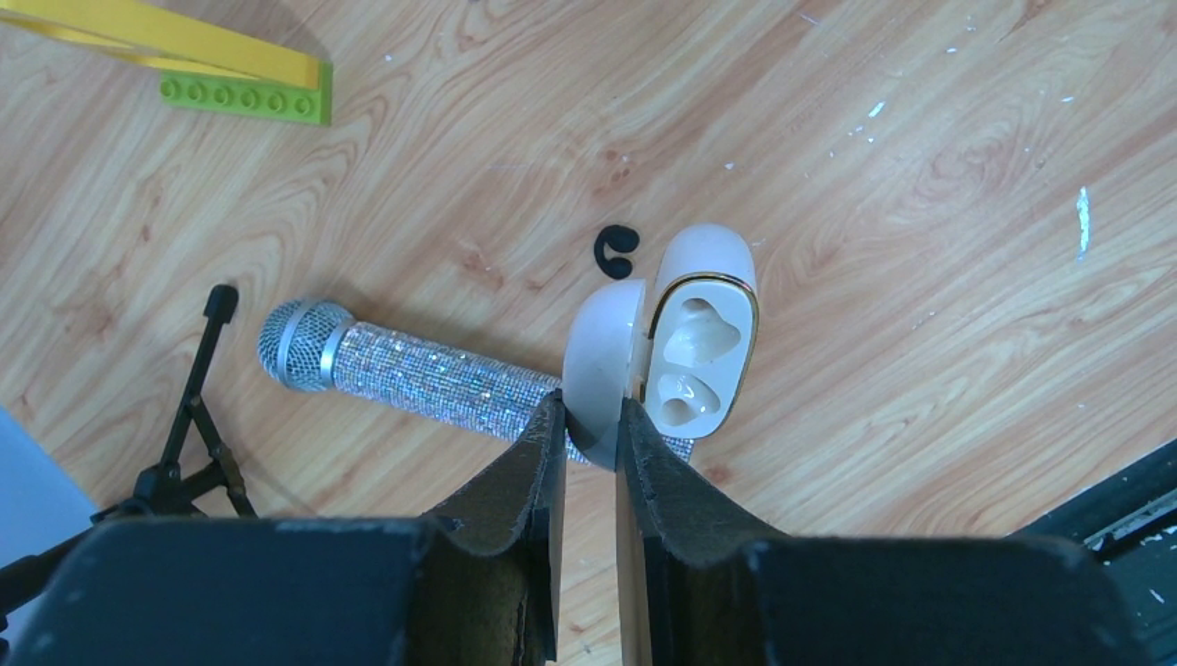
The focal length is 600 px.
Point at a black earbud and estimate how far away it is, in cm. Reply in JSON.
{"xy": [619, 236], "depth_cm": 30.2}
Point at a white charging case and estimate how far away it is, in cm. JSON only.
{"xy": [676, 361], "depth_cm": 13.8}
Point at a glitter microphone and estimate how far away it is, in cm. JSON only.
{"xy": [325, 353], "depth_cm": 30.2}
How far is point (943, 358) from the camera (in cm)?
29.3
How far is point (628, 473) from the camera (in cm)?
9.9
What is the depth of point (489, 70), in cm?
30.2
